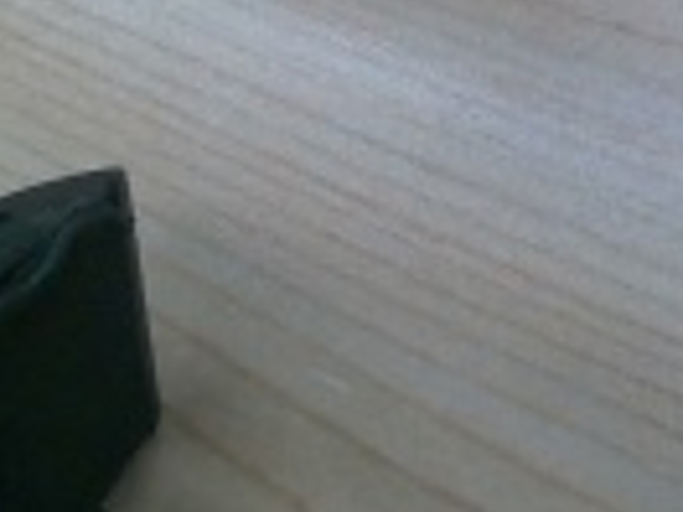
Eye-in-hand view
### How far away from the viewer does the spot at (561,437) sit, in cm? Digits only.
9.6

### How far is the spot at (219,302) from where the picture was taken, in cm? Digits only.
10.7

### Need depth of the spot at (100,364) from the camera. Use cm. Digits only.
8.2

### How far does the spot at (659,28) lie from the point of view of this shot, in cm? Digits only.
10.8

### What depth does the camera see the spot at (421,437) at, in cm? Digits only.
9.9

